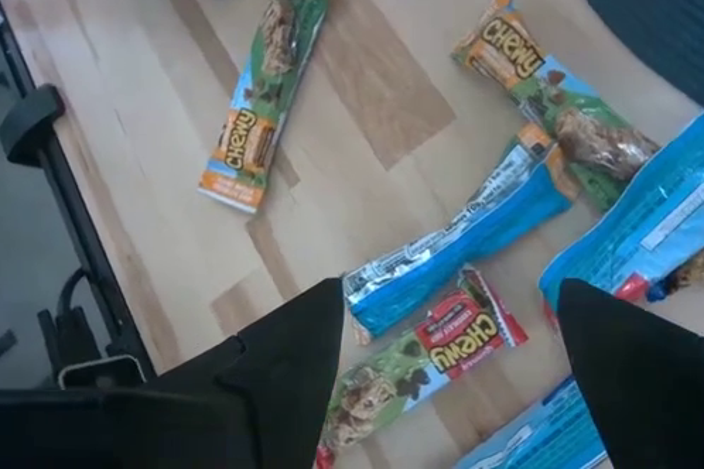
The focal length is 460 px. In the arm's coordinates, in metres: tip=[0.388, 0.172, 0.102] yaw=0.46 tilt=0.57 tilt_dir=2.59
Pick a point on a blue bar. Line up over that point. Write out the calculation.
Blue bar: pixel (457, 243)
Spot straight below the gripper: (508, 284)
Offset right in the image: about -0.019 m
Offset up in the image: about 0.018 m
Image right, in the arm's axes = (cos(yaw), sin(yaw)) = (cos(0.46), sin(0.46)) = (0.896, 0.444)
Image up, in the arm's axes = (-sin(yaw), cos(yaw)) = (-0.444, 0.896)
Move = offset right * image right + offset up * image up = -0.019 * (0.896, 0.444) + 0.018 * (-0.444, 0.896) = (-0.025, 0.008) m
Target = tip + move = (0.388, 0.172) + (-0.025, 0.008) = (0.363, 0.180) m
Distance to move = sqrt((-0.025)^2 + 0.008^2) = 0.026 m
Lined up before the move (within 0.02 m)? 0.026 >= 0.02, so no
